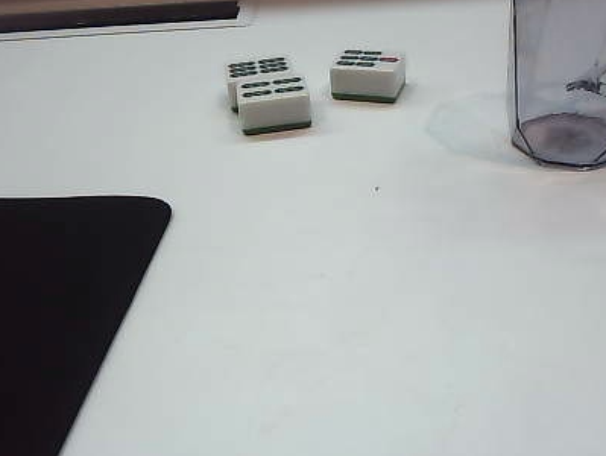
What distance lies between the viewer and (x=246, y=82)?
1.442 ft

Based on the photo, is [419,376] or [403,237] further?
[403,237]

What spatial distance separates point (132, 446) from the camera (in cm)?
24.6

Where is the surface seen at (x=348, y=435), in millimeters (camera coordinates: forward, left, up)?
(243, -16, -74)

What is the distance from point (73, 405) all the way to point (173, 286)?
0.07 metres

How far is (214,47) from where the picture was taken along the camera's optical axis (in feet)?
1.82

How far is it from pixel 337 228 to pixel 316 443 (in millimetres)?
129

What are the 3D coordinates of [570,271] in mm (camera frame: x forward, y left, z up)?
(304, -119, -19)

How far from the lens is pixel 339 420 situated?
0.25 m

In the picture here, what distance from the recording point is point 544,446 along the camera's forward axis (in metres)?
0.23

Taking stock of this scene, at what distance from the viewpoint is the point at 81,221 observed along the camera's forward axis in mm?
363

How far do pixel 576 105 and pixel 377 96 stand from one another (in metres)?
0.14

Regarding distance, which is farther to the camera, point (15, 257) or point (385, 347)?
point (15, 257)

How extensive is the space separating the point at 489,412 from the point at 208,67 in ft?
1.19

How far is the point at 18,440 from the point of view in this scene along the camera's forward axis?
0.821 feet

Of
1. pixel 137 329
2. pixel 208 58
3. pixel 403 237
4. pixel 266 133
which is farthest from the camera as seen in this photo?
pixel 208 58

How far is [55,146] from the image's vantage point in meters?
0.44

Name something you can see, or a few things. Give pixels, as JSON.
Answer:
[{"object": "clear grey cup", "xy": [593, 43]}]
